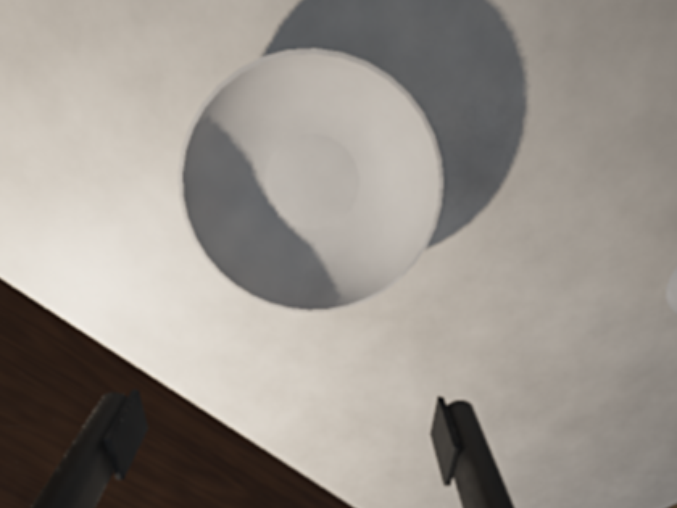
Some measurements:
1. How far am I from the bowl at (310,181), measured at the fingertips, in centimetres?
27 cm.
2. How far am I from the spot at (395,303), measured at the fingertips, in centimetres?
31 cm.
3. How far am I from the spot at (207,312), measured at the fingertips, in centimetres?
31 cm.
